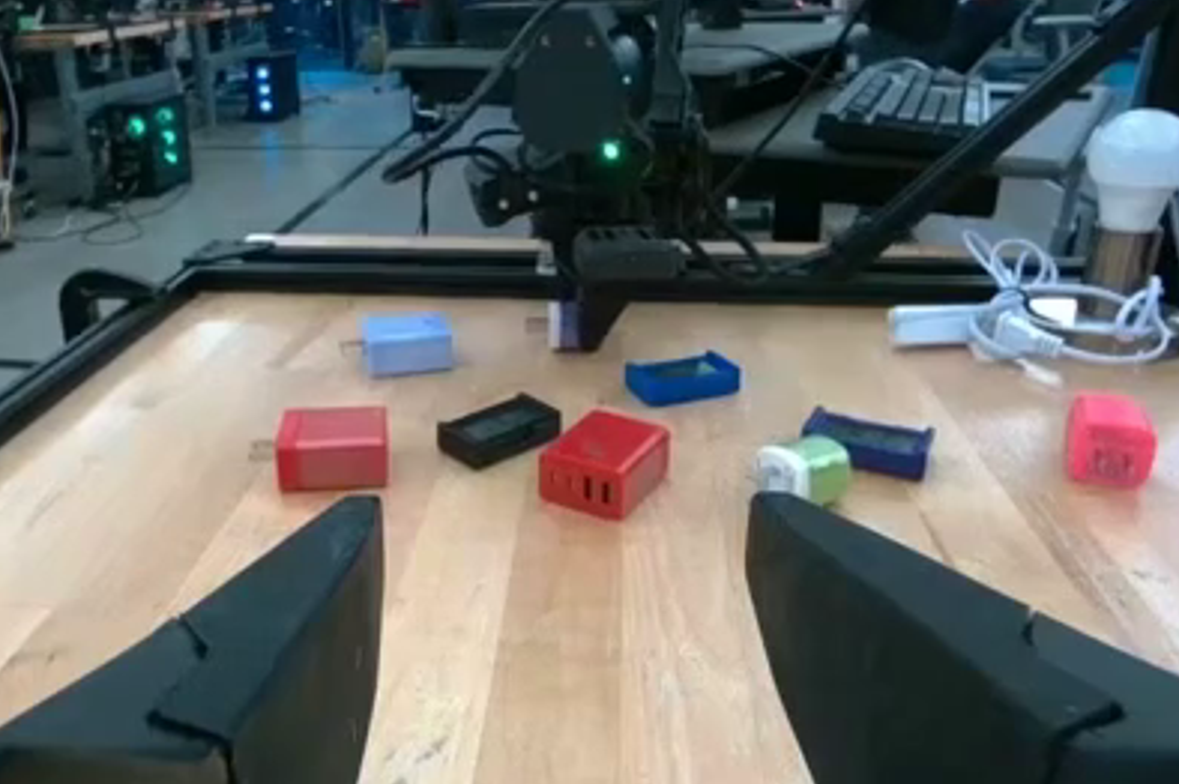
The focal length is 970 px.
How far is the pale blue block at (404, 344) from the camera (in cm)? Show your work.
Actual span ≈ 5.6 cm
Edges: (363, 346), (450, 342)
Span in the image = √((450 - 363)² + (346 - 342)²) = 87 px
Depth = focal length · actual span / span in the image = 970 · 5.6 / 87 = 62.4 cm
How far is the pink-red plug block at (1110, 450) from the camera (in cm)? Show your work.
Actual span ≈ 4.4 cm
Edges: (1105, 482), (1119, 396)
Span in the image = √((1119 - 1105)² + (482 - 396)²) = 87 px
Depth = focal length · actual span / span in the image = 970 · 4.4 / 87 = 49.1 cm
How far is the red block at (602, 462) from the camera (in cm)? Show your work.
Actual span ≈ 5.7 cm
Edges: (547, 447), (660, 479)
Span in the image = √((660 - 547)² + (479 - 447)²) = 117 px
Depth = focal length · actual span / span in the image = 970 · 5.7 / 117 = 47.3 cm
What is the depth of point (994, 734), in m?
0.064
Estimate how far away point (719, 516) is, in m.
0.463
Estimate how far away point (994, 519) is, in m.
0.453
